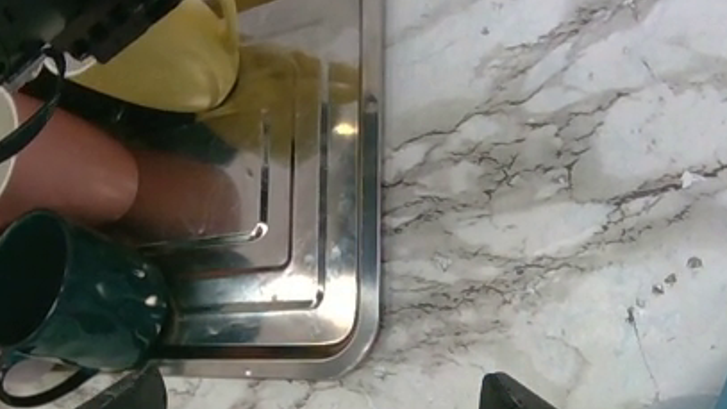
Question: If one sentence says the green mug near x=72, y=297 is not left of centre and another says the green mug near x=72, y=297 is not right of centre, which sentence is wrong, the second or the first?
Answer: The first.

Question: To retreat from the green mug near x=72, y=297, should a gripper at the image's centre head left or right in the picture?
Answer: Right.

